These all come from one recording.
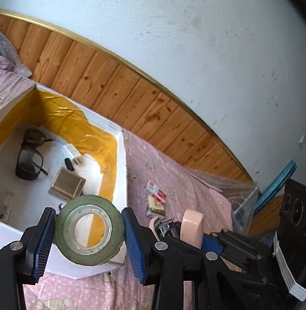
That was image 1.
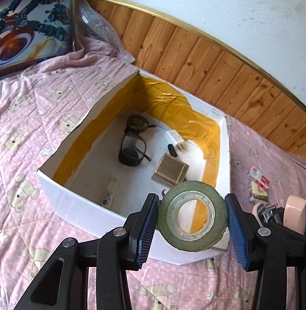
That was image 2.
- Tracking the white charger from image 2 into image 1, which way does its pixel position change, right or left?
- Left
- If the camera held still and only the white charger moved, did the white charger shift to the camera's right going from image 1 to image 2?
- Yes
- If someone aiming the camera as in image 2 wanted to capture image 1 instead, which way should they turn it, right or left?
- Right
